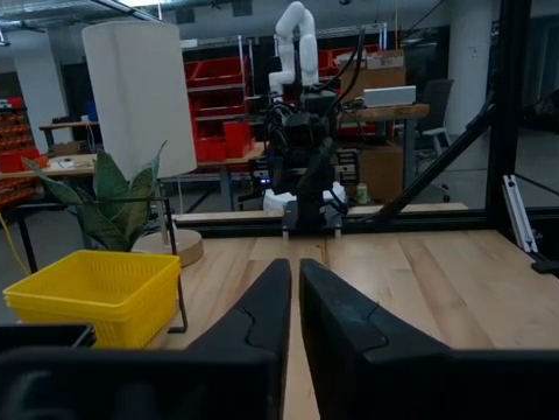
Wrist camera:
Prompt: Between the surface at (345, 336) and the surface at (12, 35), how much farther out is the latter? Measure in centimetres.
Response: 430.6 centimeters

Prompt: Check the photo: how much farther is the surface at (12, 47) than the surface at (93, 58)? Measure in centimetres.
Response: 380.7 centimeters

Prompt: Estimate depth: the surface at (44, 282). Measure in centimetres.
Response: 43.3 centimeters

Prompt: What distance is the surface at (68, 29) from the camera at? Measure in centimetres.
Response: 442.5 centimeters

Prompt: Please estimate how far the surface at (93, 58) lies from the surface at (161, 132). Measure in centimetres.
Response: 15.2 centimeters

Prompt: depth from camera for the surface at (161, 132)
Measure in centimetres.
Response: 61.8 centimeters

